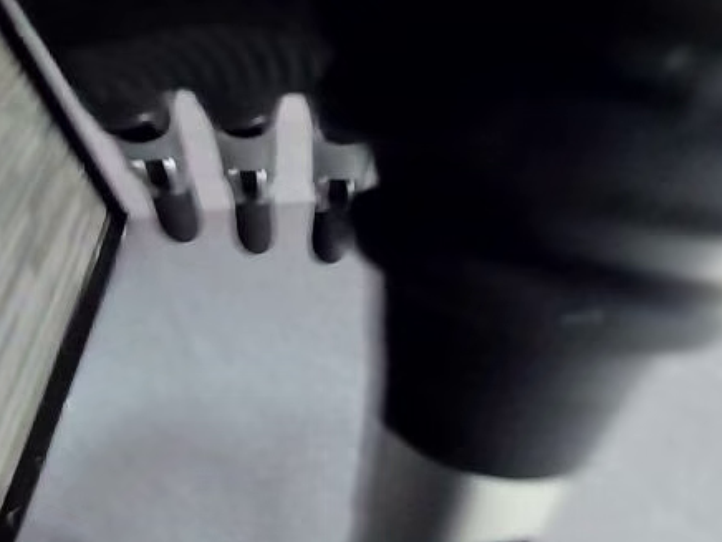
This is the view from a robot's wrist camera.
Estimate how far the wall at (219, 463) lies from the spot at pixel (567, 411) in the physical scene.
Roughly 76.4 centimeters
Estimate how far the spot at pixel (593, 438) lies from the spot at pixel (158, 448) in the physical scene.
Roughly 80.8 centimeters
Estimate how far the spot at pixel (646, 315) lies from the spot at pixel (217, 406) in the physical scene.
Roughly 81.7 centimeters
